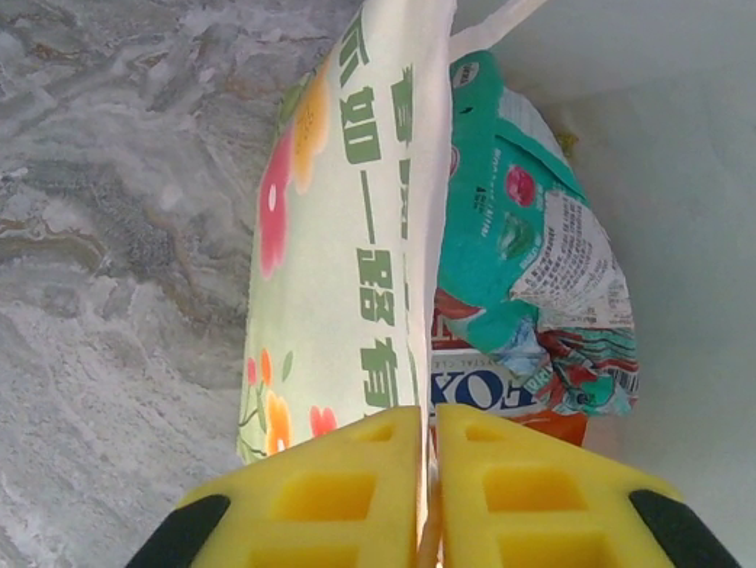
How far does the paper bag at 701,161 sit to either side of the jaws? Right: 115 mm
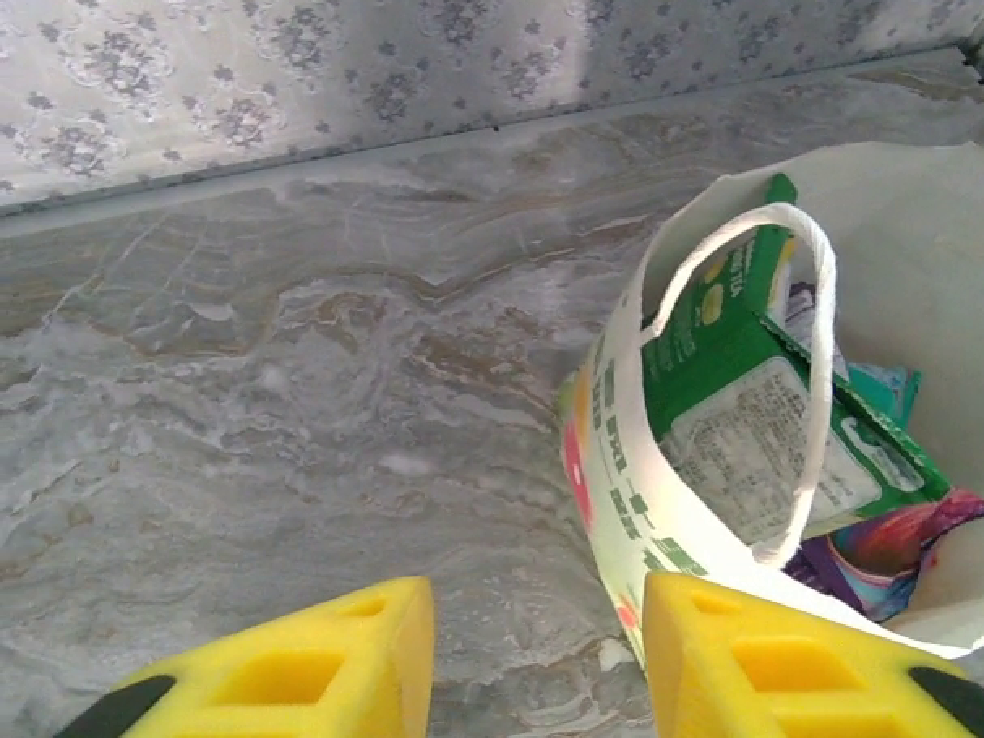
How far does the green packet at 733,385 sit to either side of the jaws? Right: 73 mm
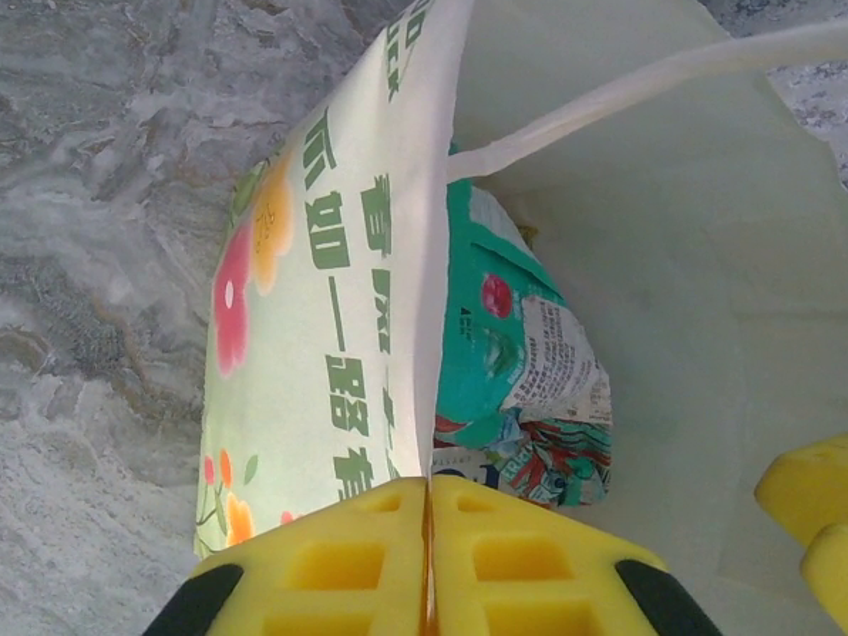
How far does the teal packet at 524,366 sit to either side of the jaws? Right: 28 mm
